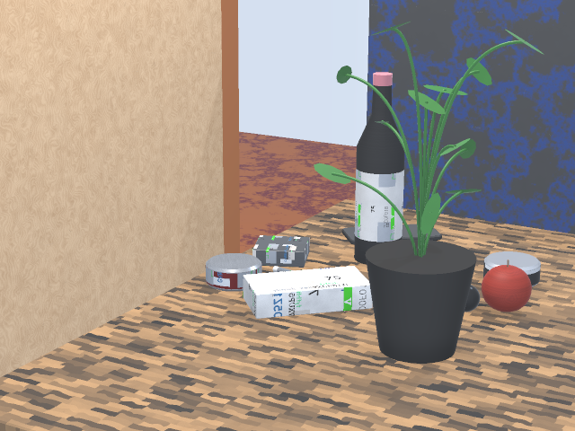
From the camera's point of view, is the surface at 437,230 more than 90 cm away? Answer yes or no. yes
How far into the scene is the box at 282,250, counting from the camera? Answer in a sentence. Its depth is about 184 cm.
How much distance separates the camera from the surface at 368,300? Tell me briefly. Looks like 166 cm.
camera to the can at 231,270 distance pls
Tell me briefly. Approximately 172 cm.
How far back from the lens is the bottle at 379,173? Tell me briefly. 181 cm from the camera.
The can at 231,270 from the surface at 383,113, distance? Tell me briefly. Close to 34 cm.
